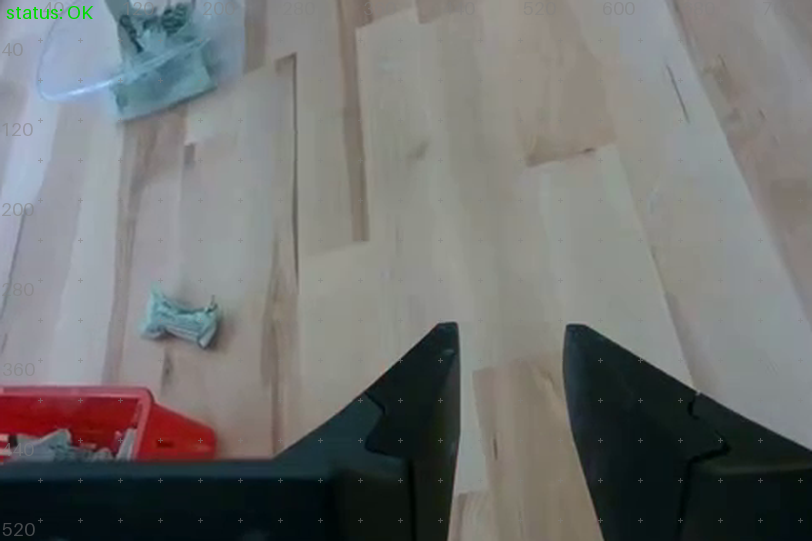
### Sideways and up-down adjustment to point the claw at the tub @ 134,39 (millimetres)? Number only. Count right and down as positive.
[-244, -68]

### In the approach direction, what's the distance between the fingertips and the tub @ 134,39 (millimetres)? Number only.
312

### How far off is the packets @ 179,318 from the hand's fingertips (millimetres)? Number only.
244

